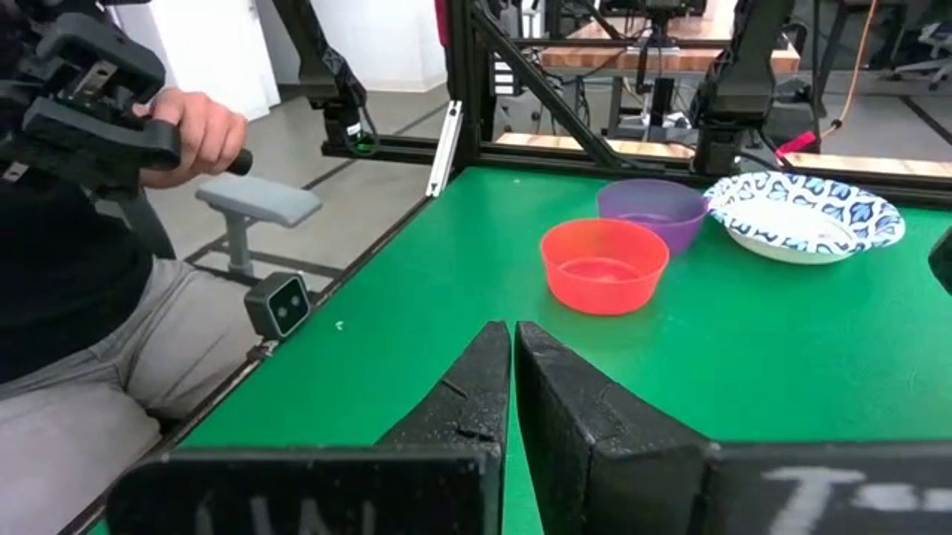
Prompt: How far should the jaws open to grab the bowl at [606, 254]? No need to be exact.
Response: Something like 12 cm.

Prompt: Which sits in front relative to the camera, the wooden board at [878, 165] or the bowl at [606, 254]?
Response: The bowl is nearer the lens.

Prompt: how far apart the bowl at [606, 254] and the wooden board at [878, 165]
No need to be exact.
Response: Estimated: 50 cm.

